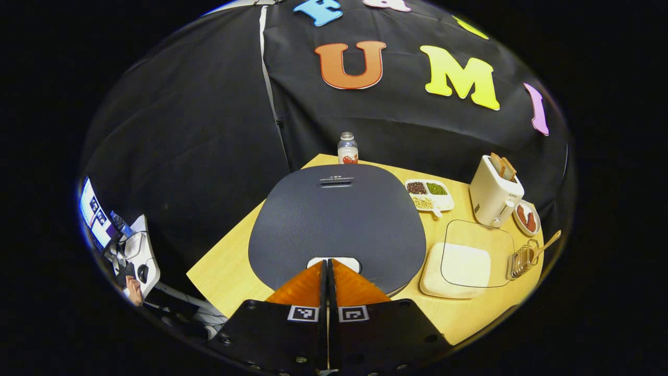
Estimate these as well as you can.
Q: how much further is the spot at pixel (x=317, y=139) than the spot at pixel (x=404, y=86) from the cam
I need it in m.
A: 0.342
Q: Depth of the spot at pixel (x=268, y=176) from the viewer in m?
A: 0.927
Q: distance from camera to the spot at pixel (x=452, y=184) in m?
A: 0.469
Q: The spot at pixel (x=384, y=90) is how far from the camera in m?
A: 0.523
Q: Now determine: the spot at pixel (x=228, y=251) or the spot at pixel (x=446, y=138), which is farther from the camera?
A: spot at pixel (x=446, y=138)
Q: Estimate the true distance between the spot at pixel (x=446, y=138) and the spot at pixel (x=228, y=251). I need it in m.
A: 0.826
